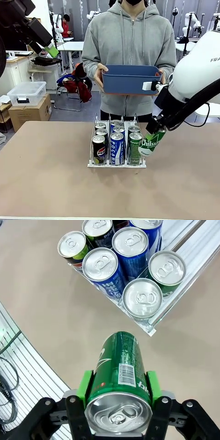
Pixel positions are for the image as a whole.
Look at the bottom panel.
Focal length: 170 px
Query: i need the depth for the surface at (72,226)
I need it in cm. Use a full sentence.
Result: Along the camera's viewing axis, the surface at (72,226) is 38.2cm out.
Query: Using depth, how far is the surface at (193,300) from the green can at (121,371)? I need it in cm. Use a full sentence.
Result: The green can at (121,371) lies at a distance from the surface at (193,300) of about 28.3cm.
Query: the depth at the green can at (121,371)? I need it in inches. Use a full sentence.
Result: Relative to the camera, the green can at (121,371) sits at a depth of 4.6in.
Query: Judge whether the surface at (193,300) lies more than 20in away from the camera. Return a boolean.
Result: false
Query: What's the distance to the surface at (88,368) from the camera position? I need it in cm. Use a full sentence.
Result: The surface at (88,368) lies at roughly 37.0cm from the camera.
